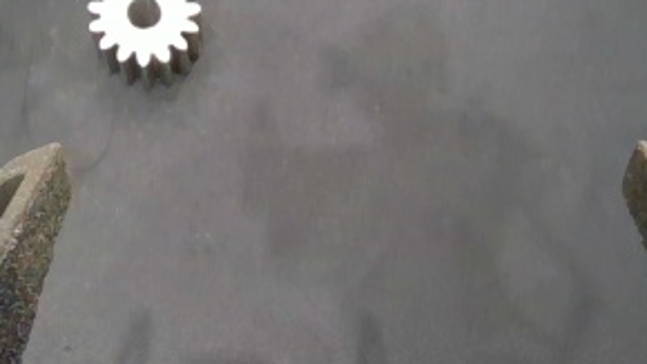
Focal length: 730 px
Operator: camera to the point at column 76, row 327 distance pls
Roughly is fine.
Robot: approximately 13 inches
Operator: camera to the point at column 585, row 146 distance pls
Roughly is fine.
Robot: approximately 15 inches
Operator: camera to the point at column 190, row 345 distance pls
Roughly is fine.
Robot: approximately 13 inches
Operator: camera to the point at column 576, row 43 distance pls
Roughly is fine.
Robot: approximately 15 inches
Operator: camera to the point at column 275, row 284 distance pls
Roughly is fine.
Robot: approximately 13 inches
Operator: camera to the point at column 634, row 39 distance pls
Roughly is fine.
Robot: approximately 15 inches
